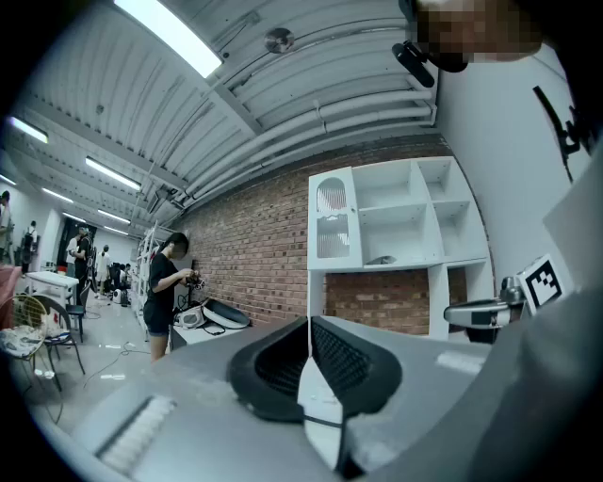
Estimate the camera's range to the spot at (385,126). 37.3 in
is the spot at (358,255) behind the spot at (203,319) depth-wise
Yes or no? No
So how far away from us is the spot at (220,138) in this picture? 55.0 in
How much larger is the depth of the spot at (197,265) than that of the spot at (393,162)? 44.2 in
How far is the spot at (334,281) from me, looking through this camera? 39.5 in
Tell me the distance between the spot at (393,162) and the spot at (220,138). 76.1 in
